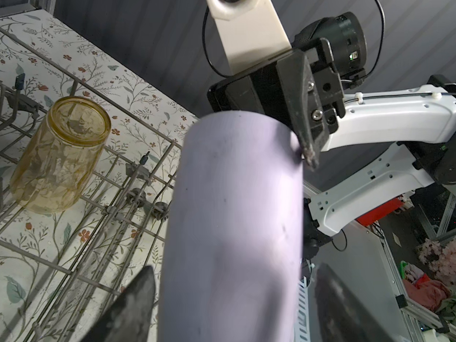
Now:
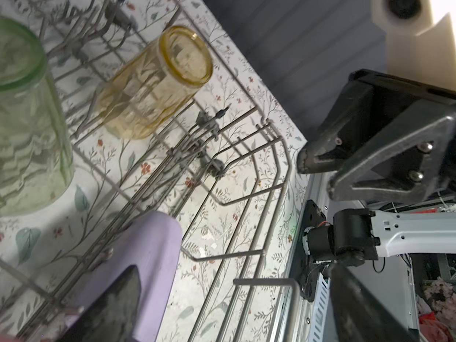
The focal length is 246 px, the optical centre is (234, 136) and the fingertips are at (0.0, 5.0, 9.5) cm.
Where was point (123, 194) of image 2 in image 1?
[62, 269]
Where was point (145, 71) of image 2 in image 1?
[44, 146]
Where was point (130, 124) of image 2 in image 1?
[53, 198]
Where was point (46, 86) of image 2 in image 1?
out of view
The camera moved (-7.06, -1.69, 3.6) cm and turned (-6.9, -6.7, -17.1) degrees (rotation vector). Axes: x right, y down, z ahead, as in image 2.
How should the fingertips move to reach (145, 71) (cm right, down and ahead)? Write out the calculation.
In image 1: (44, 146)
Lens distortion: small
With the camera's turn undone = (44, 146) rotated by (6.9, 6.7, 17.1) degrees = (93, 68)
Parallax in x = 93 - 145 = -52 px
Pixels from centre = 93 - 234 = -141 px
Depth = (focal length * move right - pixels from centre * move ahead) / parallax = (246 * (-7.06) - (-141) * 3.6) / (-52) = (-1736.76 - (-507.6)) / (-52) = -1229.16 / (-52) = 23.6 cm
Right of the camera ~ -8.6 cm
Down from the camera ~ -5.9 cm
From the fingertips = (right, down, depth) - fingertips = (-8.6, -5.9, 23.6) - (0.0, 5.0, 9.5) = (-8.6, -10.9, 14.1) cm
Would the fingertips close on that exact spot? no
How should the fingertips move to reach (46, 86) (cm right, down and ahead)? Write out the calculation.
In image 1: out of view, so can't triangulate
Estimated depth ~ 16.0 cm
Right of the camera ~ -12.3 cm
Down from the camera ~ -3.1 cm
From the fingertips = (right, down, depth) - fingertips = (-12.3, -3.1, 16.0) - (0.0, 5.0, 9.5) = (-12.3, -8.1, 6.5) cm
Would the fingertips close on that exact spot? no
